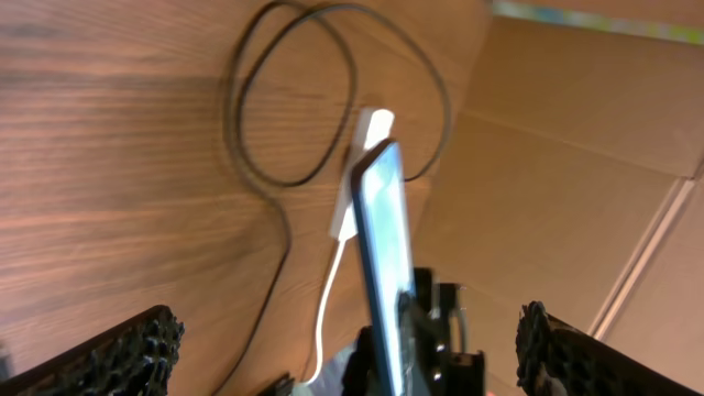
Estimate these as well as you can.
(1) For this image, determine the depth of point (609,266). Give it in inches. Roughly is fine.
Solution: 27in
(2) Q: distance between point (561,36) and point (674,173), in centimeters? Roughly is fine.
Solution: 33cm
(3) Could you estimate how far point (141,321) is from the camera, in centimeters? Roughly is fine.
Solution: 8cm
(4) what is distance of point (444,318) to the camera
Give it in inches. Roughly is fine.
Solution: 12in
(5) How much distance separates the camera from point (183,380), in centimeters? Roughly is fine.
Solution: 42cm
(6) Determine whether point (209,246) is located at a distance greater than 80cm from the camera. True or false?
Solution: false
